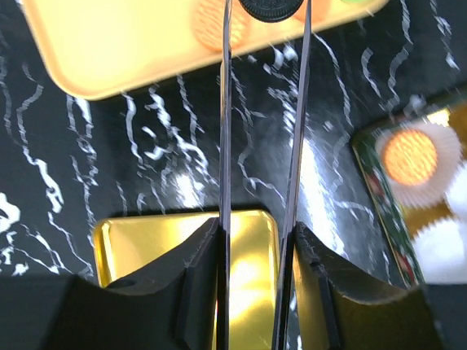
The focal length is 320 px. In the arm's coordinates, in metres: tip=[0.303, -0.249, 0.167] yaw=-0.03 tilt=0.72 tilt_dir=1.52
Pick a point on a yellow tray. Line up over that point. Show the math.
Yellow tray: pixel (107, 42)
Spot straight below the gripper: (256, 185)
Gap right in the picture ≈ -0.133 m
Gap up in the picture ≈ 0.127 m
Picture right, in the arm's axes = (cos(yaw), sin(yaw)) = (cos(-0.03), sin(-0.03)) = (1.000, -0.030)
Picture up, in the arm's axes = (-sin(yaw), cos(yaw)) = (0.030, 1.000)
Move = gap right × picture right + gap up × picture up = -0.133 × (1.000, -0.030) + 0.127 × (0.030, 1.000) = (-0.129, 0.131) m
Goal = tip + move = (0.303, -0.249) + (-0.129, 0.131) = (0.174, -0.118) m
Distance to move = √((-0.129)² + 0.131²) = 0.184 m
Already lined up (within 0.02 m)? 0.184 ≥ 0.02, so no
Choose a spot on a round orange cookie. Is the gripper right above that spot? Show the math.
Round orange cookie: pixel (410, 152)
Spot straight below the gripper: (256, 185)
Gap right in the picture ≈ 0.135 m
Gap up in the picture ≈ 0.034 m
Picture right, in the arm's axes = (cos(yaw), sin(yaw)) = (cos(-0.03), sin(-0.03)) = (1.000, -0.030)
Picture up, in the arm's axes = (-sin(yaw), cos(yaw)) = (0.030, 1.000)
Move = gap right × picture right + gap up × picture up = 0.135 × (1.000, -0.030) + 0.034 × (0.030, 1.000) = (0.136, 0.030) m
Goal = tip + move = (0.303, -0.249) + (0.136, 0.030) = (0.439, -0.219) m
Distance to move = √(0.136² + 0.030²) = 0.139 m
Lined up (within 0.02 m)? 0.139 ≥ 0.02, so no
